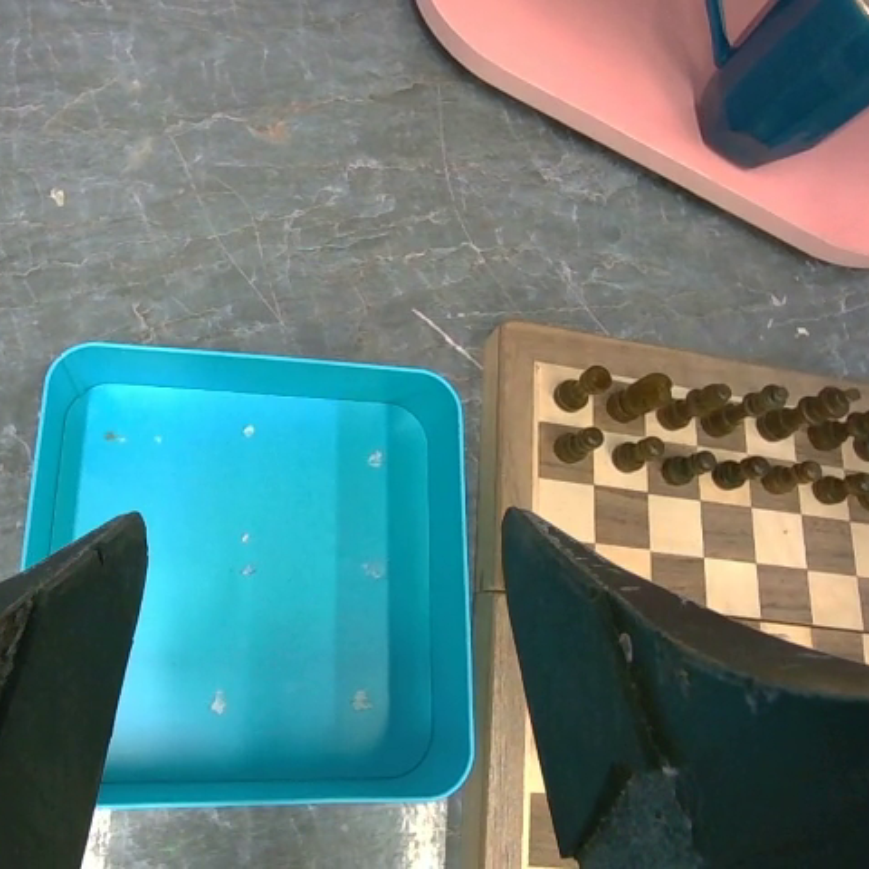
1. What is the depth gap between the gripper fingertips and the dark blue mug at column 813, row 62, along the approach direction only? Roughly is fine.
29 cm.
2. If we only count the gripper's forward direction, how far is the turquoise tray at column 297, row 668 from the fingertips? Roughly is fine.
5 cm.
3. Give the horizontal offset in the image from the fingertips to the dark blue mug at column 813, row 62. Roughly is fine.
25 cm right.
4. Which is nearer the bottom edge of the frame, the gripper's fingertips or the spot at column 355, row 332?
The gripper's fingertips.
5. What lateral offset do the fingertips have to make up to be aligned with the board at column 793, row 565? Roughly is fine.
25 cm right.
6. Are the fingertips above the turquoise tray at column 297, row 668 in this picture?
Yep.
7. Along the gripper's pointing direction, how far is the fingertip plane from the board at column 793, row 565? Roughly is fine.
10 cm.
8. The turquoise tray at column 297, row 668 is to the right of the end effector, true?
Nope.
